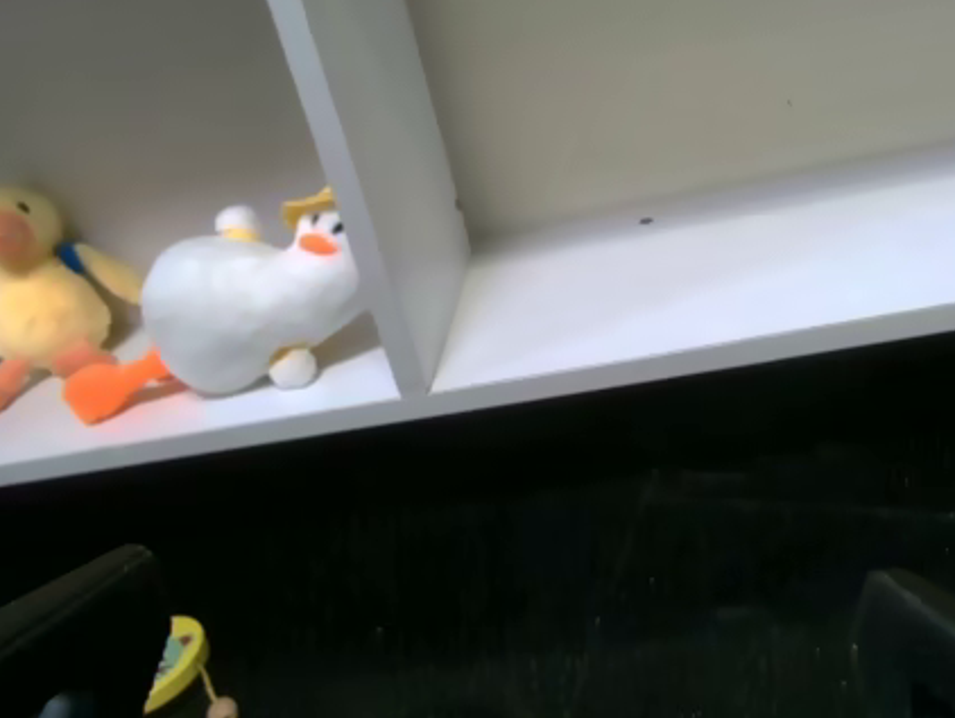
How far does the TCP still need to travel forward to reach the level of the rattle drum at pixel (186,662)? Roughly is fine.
138 mm
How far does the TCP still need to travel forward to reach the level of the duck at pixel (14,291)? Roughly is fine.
302 mm
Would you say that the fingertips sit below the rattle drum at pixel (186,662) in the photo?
no
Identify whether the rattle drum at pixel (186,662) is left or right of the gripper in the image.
left
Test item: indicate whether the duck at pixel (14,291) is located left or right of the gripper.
left
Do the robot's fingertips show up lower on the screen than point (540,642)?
no
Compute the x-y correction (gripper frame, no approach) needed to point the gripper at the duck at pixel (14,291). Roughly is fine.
left: 292 mm, down: 100 mm
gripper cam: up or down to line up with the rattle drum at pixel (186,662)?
down
